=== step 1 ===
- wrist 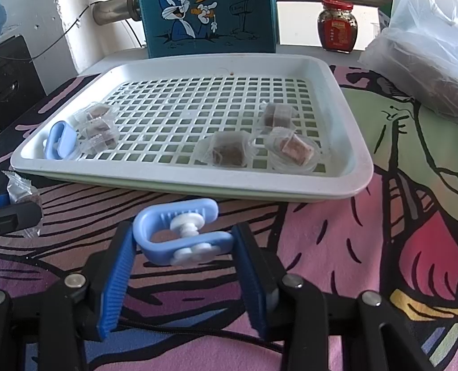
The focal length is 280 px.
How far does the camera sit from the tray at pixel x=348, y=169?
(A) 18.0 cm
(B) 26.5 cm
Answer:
A
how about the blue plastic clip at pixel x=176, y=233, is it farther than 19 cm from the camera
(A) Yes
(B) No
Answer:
B
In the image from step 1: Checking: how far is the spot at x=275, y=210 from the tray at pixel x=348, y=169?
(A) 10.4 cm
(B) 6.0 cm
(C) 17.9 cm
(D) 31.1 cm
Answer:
B
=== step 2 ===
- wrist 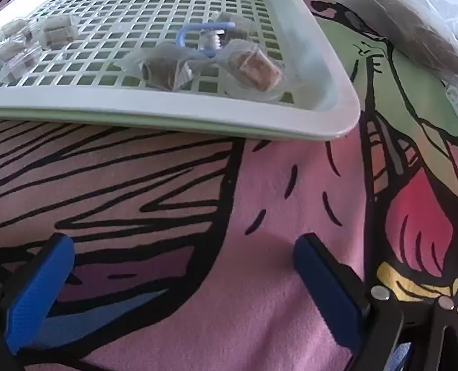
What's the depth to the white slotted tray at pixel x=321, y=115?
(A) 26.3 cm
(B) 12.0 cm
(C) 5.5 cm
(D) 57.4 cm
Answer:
B
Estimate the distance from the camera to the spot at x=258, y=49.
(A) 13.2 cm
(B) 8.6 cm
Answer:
A
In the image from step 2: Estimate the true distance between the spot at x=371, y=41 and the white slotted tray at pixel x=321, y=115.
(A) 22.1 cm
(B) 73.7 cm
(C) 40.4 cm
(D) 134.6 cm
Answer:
A
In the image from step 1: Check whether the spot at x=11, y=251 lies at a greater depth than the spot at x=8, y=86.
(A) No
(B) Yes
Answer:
A
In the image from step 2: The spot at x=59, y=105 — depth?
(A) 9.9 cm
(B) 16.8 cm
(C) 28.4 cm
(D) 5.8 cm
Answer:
A
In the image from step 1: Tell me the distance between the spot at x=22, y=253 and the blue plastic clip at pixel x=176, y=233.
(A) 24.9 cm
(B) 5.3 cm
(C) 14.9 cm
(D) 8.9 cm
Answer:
C
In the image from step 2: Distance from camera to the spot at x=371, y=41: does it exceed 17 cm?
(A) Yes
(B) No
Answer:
A
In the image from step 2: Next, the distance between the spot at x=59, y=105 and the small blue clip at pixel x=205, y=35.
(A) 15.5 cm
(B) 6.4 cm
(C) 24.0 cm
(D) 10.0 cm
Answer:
D
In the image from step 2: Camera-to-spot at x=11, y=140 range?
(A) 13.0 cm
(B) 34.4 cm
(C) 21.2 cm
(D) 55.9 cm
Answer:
A
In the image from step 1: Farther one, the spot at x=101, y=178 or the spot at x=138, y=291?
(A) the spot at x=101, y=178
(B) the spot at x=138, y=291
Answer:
A
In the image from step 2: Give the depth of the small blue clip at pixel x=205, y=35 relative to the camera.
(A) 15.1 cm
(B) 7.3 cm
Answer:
A
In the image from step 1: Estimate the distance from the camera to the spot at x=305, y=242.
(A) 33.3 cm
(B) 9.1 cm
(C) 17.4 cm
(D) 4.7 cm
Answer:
C
